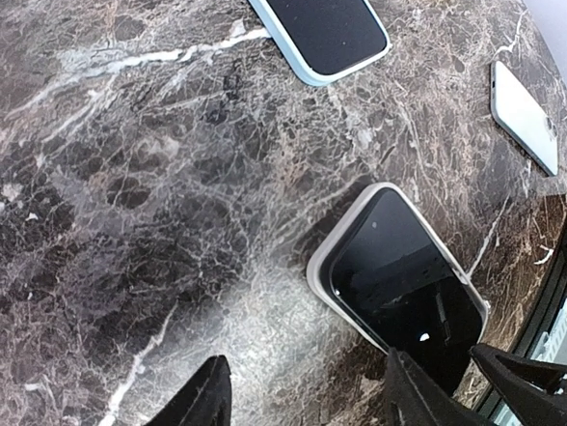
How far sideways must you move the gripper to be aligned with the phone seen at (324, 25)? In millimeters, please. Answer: 10 mm to the right.
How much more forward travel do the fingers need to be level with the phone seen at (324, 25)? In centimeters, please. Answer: 13.6 cm.
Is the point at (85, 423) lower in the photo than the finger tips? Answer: Yes.
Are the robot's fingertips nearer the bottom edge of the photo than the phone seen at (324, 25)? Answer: Yes.
